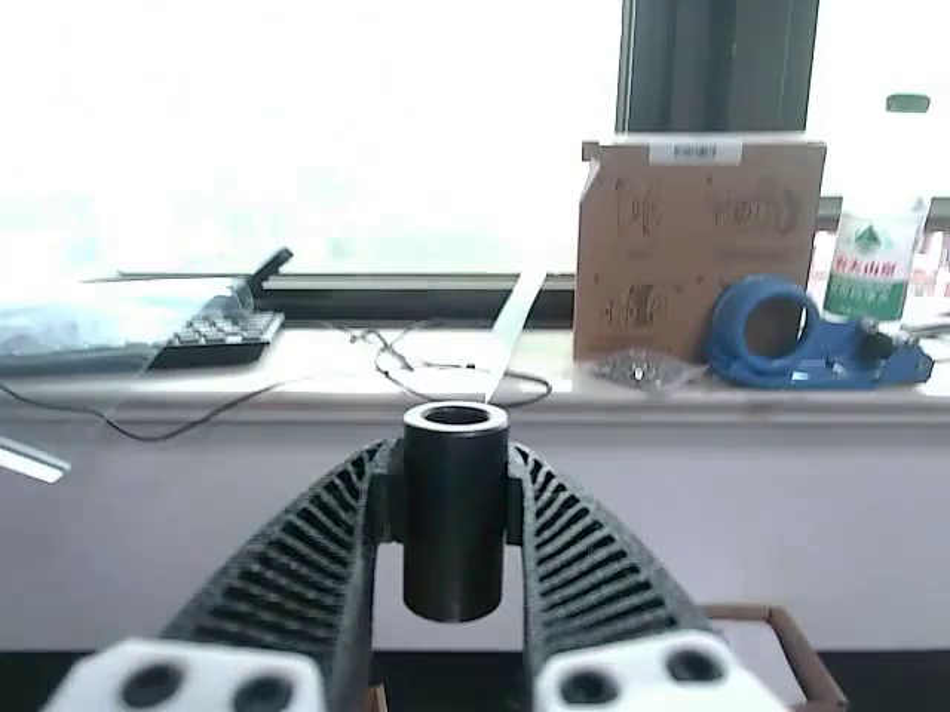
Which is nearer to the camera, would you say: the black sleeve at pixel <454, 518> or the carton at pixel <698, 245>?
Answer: the black sleeve
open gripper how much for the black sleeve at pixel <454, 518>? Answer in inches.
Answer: 0.8in
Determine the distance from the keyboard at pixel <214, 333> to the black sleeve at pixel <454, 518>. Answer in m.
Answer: 0.466m
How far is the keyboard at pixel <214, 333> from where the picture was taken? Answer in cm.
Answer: 54.4cm
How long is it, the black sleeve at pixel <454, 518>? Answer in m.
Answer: 0.042m
